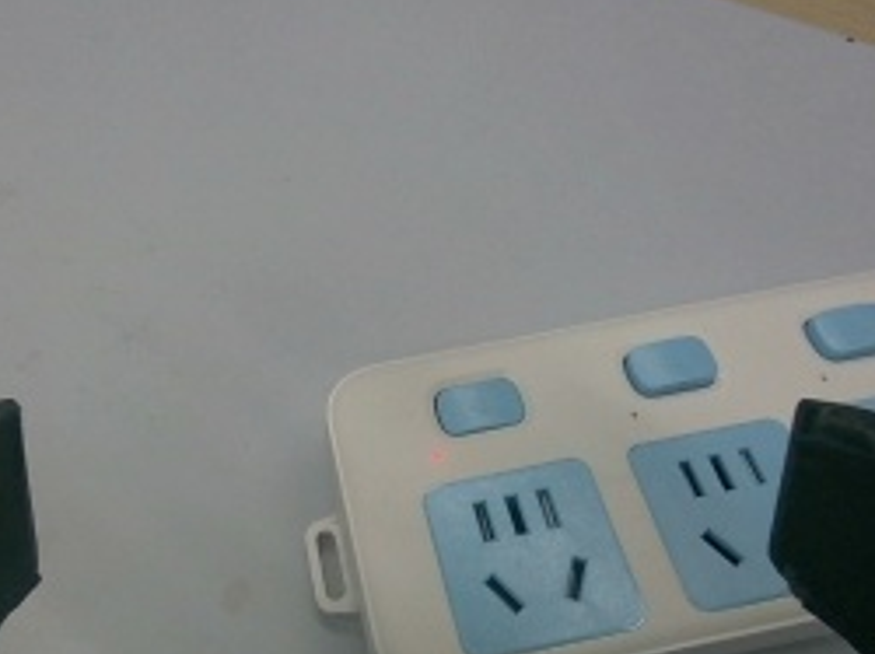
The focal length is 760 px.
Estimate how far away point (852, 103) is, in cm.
24.9
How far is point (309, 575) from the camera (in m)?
0.17
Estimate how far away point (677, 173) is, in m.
0.24
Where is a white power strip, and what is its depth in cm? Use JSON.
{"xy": [540, 547], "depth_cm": 14.3}
